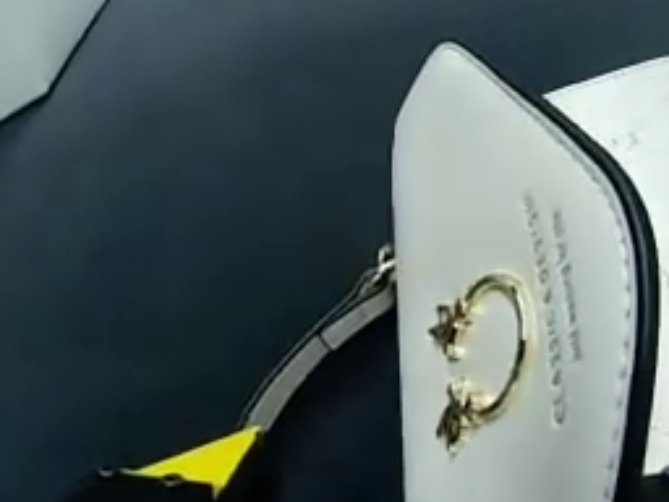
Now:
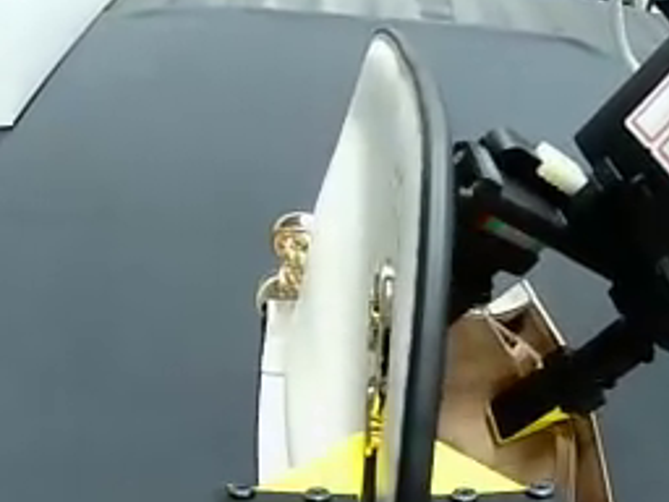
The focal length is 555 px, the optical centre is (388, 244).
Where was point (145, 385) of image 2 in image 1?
[204, 292]
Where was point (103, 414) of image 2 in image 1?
[155, 346]
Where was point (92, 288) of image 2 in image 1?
[139, 203]
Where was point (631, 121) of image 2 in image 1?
moved
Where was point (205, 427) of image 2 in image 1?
[285, 324]
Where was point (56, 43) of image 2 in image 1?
[85, 5]
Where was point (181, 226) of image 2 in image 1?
[235, 100]
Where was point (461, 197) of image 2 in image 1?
moved
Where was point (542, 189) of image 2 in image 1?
moved
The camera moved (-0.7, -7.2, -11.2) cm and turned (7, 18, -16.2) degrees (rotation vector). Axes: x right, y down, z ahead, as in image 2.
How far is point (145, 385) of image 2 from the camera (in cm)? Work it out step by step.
Same point in image 1: (204, 292)
Lens distortion: too large to triangulate
Estimated depth: about 30.8 cm
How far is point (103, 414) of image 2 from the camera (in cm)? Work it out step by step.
Same point in image 1: (155, 346)
Lens distortion: too large to triangulate
Estimated depth: about 29.0 cm
